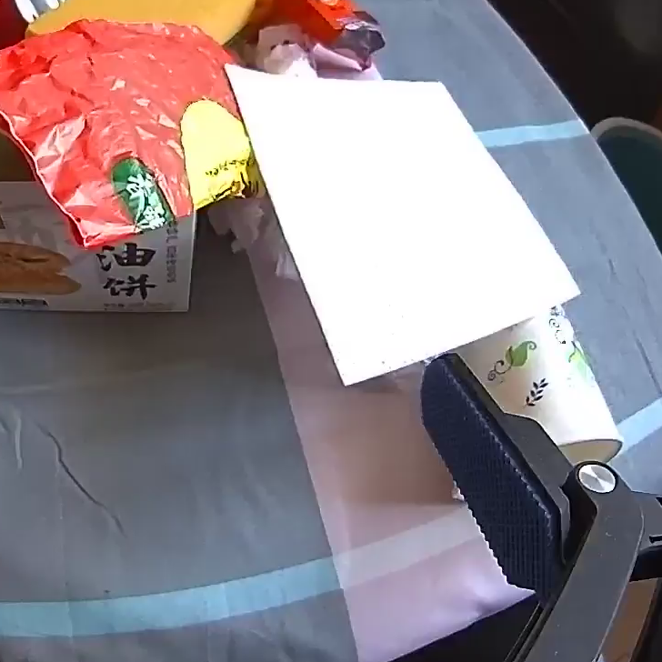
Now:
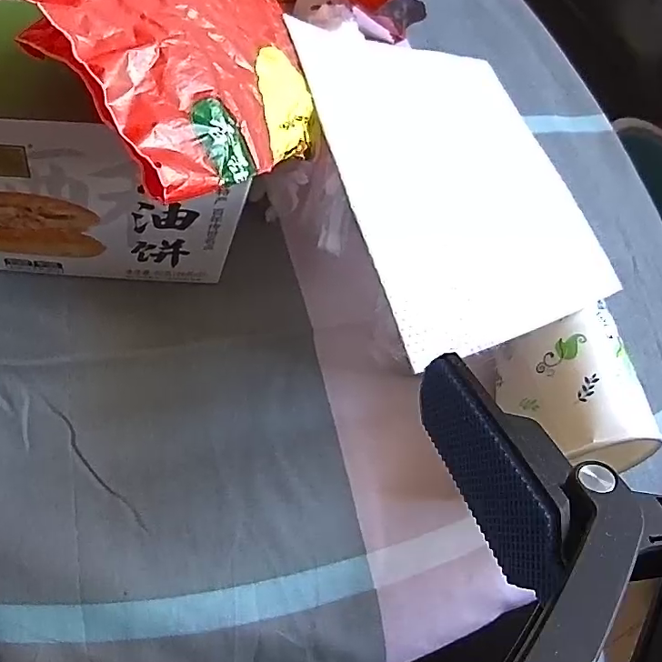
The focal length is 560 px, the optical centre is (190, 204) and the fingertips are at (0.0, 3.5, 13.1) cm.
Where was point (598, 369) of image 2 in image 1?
[548, 374]
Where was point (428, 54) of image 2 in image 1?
[379, 83]
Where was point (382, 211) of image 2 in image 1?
[317, 241]
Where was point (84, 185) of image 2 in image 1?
[50, 233]
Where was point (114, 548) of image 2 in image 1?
[97, 552]
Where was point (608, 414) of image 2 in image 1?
[558, 417]
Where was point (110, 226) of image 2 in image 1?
[80, 266]
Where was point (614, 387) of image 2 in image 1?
[565, 391]
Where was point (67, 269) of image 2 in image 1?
[51, 305]
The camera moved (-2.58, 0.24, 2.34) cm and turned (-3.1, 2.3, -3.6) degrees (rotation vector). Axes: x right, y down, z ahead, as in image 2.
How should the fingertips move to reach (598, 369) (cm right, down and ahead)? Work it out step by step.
In image 1: (548, 374)
Lens distortion: too large to triangulate
Estimated depth ≈ 15.9 cm
Right of the camera ≈ 15.0 cm
Down from the camera ≈ 6.1 cm
Offset = (right, down, depth) - fingertips = (15.0, 6.1, 15.9) - (0.0, 3.5, 13.1) = (15.0, 2.6, 2.8) cm
Between the fingers? no
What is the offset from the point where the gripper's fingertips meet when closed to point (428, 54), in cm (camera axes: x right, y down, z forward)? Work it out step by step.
In image 1: (379, 83)
Lens distortion: too large to triangulate
Estimated depth ≈ 23.6 cm
Right of the camera ≈ 11.0 cm
Down from the camera ≈ -7.0 cm
Offset = (right, down, depth) - fingertips = (11.0, -7.0, 23.6) - (0.0, 3.5, 13.1) = (11.0, -10.5, 10.5) cm
Between the fingers? no
